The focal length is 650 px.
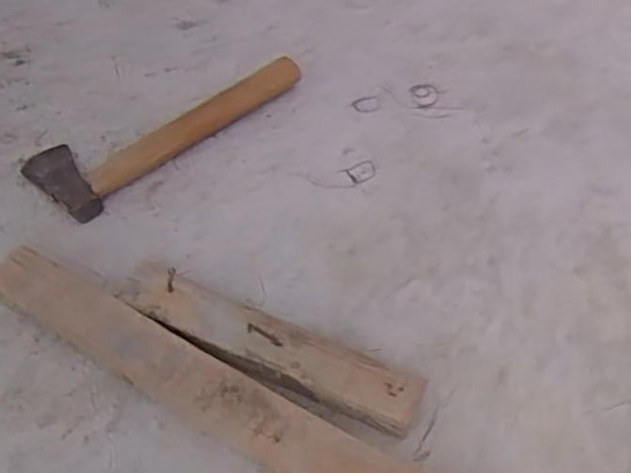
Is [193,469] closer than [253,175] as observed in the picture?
Yes

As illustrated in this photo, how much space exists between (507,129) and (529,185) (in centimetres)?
9.2

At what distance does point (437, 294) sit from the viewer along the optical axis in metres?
0.669

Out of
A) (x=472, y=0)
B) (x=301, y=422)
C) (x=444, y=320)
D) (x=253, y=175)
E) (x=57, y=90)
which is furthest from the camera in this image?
(x=472, y=0)

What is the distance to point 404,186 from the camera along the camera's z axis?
29.68 inches

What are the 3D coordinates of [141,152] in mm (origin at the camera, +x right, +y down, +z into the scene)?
(-201, -97, 751)

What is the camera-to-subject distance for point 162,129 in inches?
30.38

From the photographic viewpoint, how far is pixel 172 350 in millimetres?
579

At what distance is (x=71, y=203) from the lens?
694 mm

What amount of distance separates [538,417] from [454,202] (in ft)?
0.839

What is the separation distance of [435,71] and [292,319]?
0.417 meters

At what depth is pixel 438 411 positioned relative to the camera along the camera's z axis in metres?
0.600

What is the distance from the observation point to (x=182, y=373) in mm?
569

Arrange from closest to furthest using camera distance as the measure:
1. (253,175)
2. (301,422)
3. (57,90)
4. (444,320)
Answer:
1. (301,422)
2. (444,320)
3. (253,175)
4. (57,90)

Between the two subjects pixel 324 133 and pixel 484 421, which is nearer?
pixel 484 421

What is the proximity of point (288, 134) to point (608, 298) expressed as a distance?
402 millimetres

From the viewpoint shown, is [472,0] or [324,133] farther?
[472,0]

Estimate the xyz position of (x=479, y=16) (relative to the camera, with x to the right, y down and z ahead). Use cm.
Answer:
(23.1, -31.0, 91.6)

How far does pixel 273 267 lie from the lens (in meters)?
0.681

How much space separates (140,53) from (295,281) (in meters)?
0.403

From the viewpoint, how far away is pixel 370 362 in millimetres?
591

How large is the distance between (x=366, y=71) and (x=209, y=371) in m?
0.475

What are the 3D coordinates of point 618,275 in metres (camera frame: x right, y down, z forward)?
(0.316, 0.041, 0.679)
